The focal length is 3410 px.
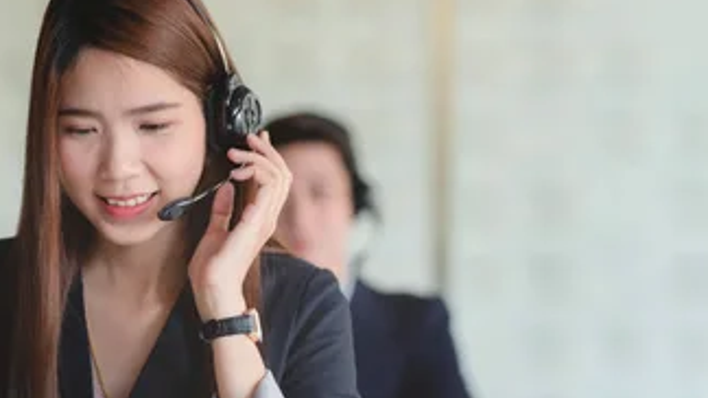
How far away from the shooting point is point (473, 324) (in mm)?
8471

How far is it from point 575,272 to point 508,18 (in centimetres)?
65

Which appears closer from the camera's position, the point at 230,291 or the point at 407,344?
the point at 230,291

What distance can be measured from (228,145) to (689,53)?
187 inches

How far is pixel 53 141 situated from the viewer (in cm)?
372

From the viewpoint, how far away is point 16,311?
149 inches

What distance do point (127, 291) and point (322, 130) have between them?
3.39 m

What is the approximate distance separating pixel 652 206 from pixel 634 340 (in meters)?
0.33

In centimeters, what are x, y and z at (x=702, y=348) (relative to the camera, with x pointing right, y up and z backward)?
(87, -37, -849)

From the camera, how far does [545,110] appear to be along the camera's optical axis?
845cm

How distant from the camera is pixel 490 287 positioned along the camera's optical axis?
8467 mm

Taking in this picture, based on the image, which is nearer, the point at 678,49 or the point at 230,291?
the point at 230,291

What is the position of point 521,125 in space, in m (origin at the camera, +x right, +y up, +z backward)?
(0.41, 0.18, -8.46)

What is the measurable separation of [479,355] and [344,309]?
185 inches

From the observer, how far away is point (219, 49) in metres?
3.87

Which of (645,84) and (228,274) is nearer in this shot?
(228,274)

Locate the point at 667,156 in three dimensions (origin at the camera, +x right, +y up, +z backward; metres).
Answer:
(0.78, 0.11, -8.49)

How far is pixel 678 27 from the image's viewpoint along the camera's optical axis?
8.48m

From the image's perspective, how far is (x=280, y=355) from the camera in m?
3.70

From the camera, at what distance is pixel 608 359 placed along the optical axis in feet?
27.8

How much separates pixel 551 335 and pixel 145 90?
4.81 m
